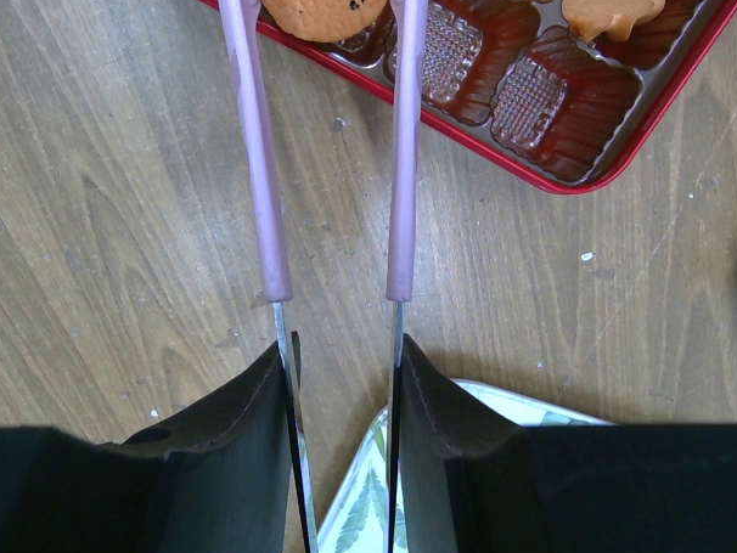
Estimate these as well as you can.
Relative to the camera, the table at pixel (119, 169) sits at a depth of 8.3 inches.
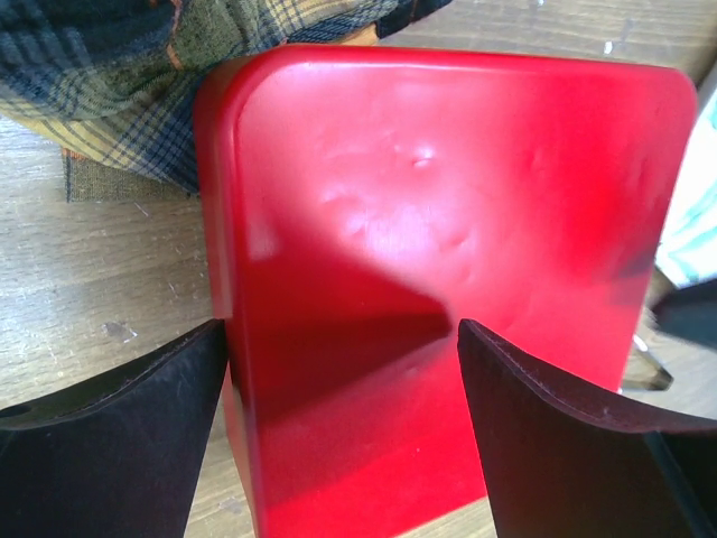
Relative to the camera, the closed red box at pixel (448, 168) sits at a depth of 4.9 inches.
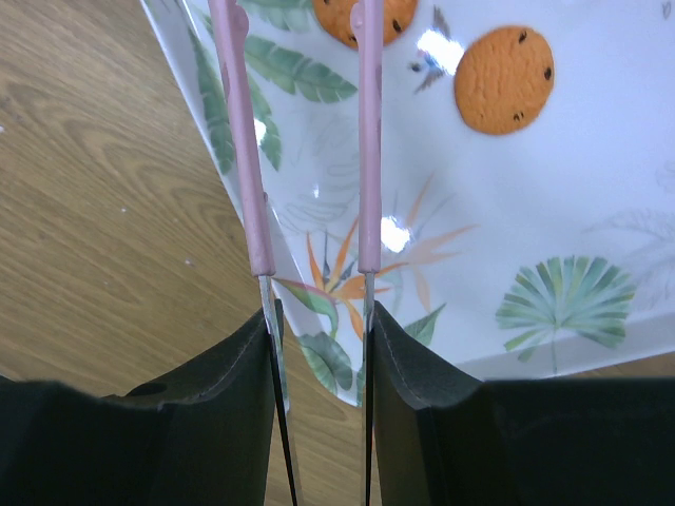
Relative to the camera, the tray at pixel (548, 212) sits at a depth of 7.9 inches.
